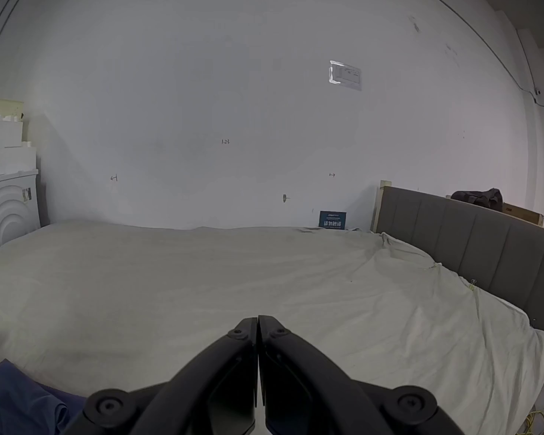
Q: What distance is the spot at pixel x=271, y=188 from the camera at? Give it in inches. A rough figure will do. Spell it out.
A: forty-five inches
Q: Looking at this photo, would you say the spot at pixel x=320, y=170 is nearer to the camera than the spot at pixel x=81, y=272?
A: nope
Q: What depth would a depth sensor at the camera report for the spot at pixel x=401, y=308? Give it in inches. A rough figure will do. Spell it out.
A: nineteen inches
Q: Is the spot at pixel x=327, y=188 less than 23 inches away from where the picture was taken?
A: nope
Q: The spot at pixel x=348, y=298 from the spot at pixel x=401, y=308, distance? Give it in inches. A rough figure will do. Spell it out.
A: six inches
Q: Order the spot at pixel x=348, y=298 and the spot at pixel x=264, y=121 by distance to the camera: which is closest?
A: the spot at pixel x=348, y=298
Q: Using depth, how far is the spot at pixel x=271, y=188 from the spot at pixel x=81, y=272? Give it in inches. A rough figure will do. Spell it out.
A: thirty-eight inches
